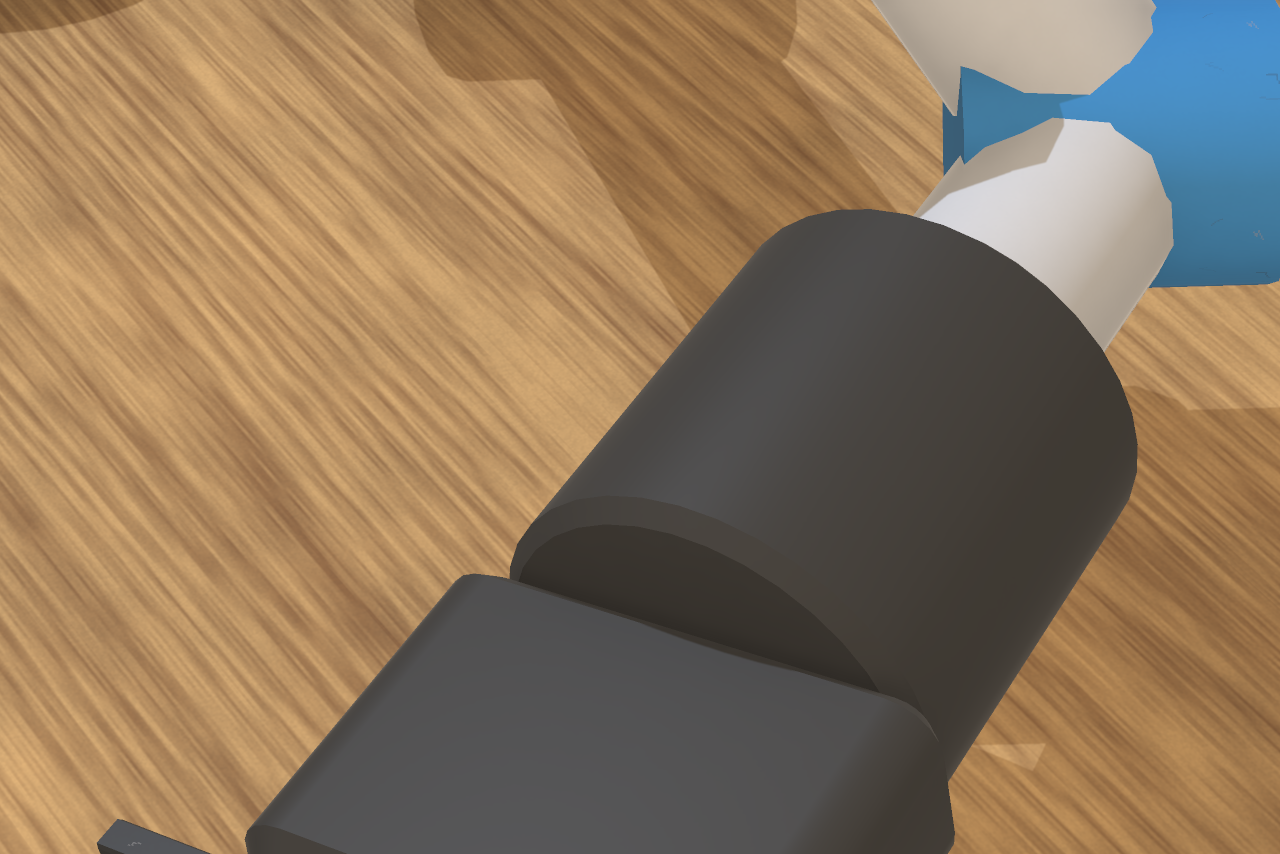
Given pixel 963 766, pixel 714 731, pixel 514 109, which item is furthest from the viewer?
pixel 514 109

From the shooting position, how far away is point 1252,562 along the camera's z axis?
0.570m

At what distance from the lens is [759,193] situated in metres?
0.634

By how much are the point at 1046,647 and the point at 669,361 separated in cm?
12.4

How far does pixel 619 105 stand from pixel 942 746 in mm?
249

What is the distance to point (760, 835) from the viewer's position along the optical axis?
1.338ft

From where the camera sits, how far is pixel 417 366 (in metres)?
0.609

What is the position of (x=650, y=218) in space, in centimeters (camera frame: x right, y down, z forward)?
(0.2, -4.4, 63.1)

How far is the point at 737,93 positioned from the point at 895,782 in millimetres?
267

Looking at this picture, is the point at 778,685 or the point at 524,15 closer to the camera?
the point at 778,685

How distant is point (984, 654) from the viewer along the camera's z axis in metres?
0.445

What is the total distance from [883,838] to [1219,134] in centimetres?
16.2

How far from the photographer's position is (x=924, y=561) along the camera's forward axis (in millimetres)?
435

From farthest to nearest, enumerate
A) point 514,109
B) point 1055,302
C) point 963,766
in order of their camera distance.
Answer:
point 514,109 > point 963,766 > point 1055,302

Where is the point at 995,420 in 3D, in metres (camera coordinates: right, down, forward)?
(0.054, -0.001, 0.452)

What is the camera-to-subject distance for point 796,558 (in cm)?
42.5

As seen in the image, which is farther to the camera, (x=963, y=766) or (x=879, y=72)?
(x=879, y=72)

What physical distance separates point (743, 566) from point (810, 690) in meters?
0.020

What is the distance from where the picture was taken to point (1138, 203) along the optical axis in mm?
511

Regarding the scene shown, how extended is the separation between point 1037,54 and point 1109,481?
8.4cm

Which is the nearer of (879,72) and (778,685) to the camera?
(778,685)

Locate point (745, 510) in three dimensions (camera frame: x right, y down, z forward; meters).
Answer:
(0.015, 0.012, 0.429)

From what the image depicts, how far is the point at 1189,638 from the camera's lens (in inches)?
22.02
